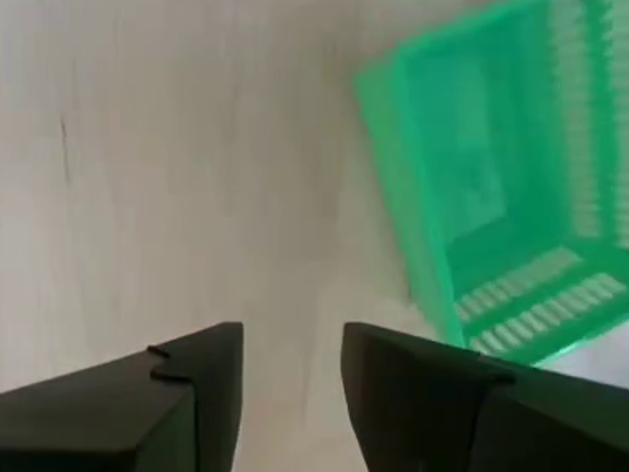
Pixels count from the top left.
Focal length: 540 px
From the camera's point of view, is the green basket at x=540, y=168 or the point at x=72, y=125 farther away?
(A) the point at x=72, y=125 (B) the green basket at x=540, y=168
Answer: (B) the green basket at x=540, y=168
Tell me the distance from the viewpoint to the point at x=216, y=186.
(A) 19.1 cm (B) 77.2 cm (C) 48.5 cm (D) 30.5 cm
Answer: (A) 19.1 cm
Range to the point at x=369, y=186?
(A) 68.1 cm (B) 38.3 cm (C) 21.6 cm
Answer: (C) 21.6 cm
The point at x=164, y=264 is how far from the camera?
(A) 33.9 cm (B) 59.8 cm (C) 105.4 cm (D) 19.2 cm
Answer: (D) 19.2 cm
